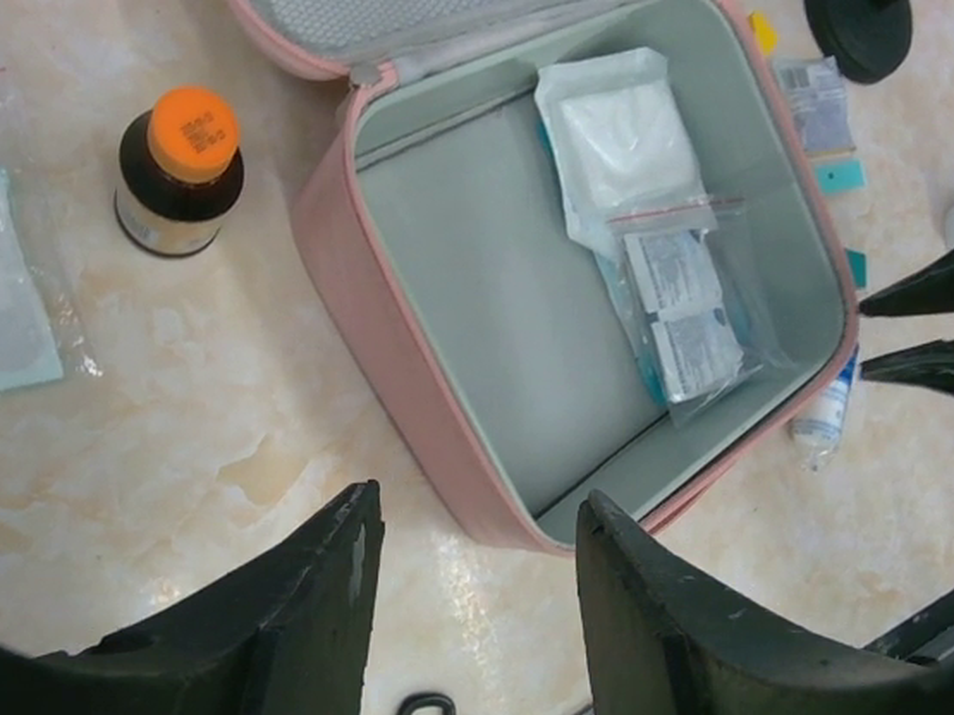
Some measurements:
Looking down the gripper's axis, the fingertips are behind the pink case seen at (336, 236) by 18.4 cm.
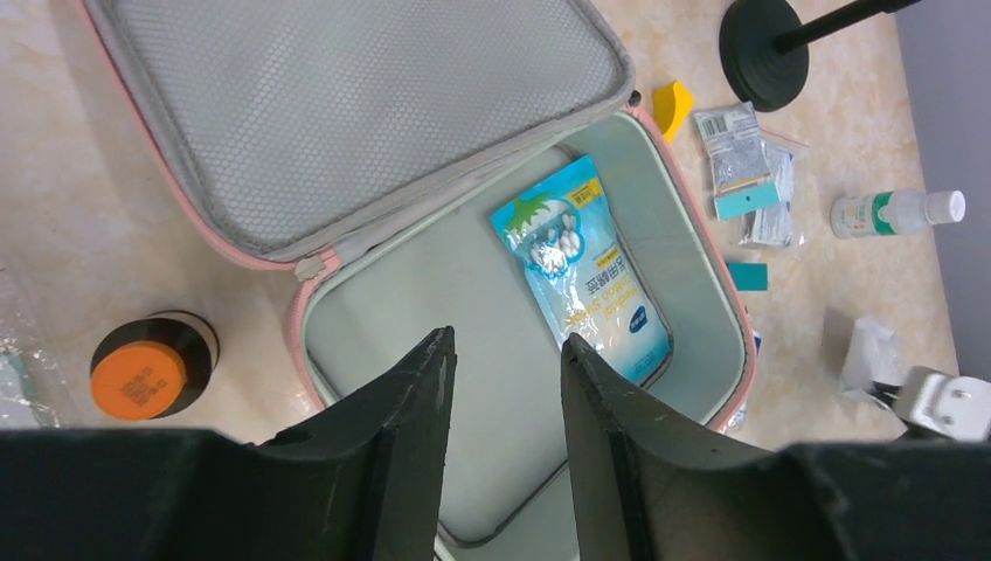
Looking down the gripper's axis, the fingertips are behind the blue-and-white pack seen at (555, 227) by 17.7 cm.
